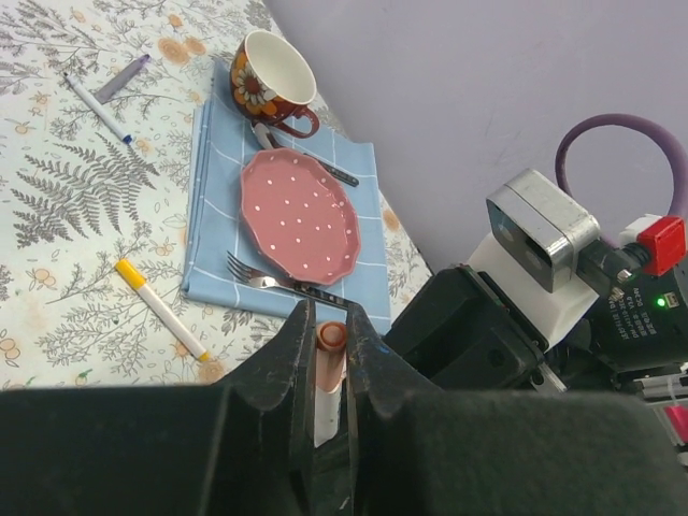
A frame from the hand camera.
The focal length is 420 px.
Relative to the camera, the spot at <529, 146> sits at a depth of 0.630 m.
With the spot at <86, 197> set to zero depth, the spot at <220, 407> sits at -0.356 m.
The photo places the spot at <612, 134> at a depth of 0.567 m.
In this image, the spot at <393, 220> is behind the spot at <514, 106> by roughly 0.118 m.
